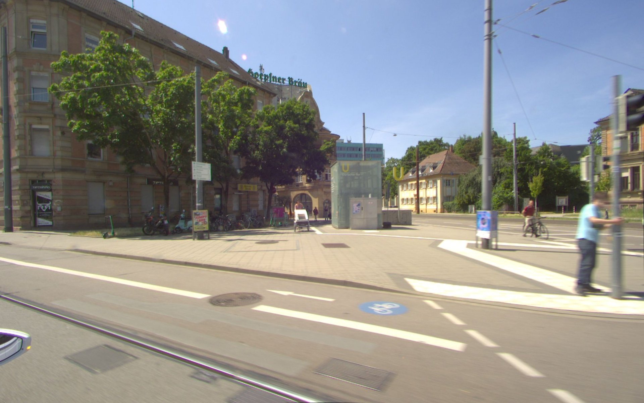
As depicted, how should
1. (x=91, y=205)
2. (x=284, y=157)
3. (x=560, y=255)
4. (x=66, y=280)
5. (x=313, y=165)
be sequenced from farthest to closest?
1. (x=313, y=165)
2. (x=284, y=157)
3. (x=91, y=205)
4. (x=560, y=255)
5. (x=66, y=280)

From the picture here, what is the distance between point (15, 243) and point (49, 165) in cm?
971

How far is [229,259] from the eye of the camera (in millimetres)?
9364

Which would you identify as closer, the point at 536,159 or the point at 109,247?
the point at 109,247

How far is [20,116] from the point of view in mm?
22349

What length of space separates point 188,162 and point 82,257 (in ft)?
38.4

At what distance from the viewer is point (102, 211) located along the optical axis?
25401 mm

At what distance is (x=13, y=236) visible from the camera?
61.4ft

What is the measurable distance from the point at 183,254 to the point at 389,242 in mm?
7349

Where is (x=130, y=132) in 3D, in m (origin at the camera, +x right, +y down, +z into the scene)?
(-11.45, -4.32, 19.61)

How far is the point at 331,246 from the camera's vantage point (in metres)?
11.6

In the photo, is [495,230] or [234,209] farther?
[234,209]

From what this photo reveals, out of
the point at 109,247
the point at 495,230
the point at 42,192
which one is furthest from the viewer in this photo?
the point at 42,192

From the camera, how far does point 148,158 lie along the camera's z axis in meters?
20.9

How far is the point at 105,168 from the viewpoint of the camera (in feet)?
83.0

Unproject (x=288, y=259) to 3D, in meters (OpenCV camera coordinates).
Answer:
(-0.96, 1.38, 9.23)

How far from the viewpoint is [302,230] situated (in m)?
19.8

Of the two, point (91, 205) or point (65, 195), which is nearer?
point (65, 195)

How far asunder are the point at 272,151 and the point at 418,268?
22780 mm

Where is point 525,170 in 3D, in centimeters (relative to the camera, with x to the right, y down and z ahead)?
(2983, -527, 4844)

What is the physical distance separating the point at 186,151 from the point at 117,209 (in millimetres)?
6848

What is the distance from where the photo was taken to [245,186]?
3783 centimetres

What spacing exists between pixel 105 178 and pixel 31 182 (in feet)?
14.1
